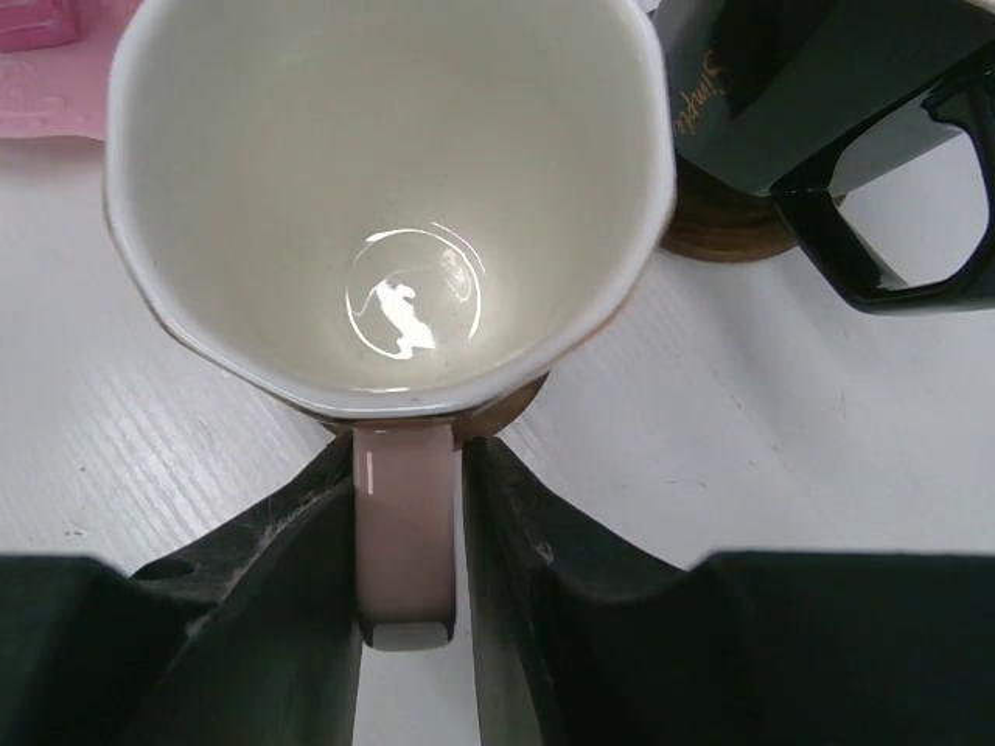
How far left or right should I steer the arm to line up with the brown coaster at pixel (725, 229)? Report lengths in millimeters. 94 to the right
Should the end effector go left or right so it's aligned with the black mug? right
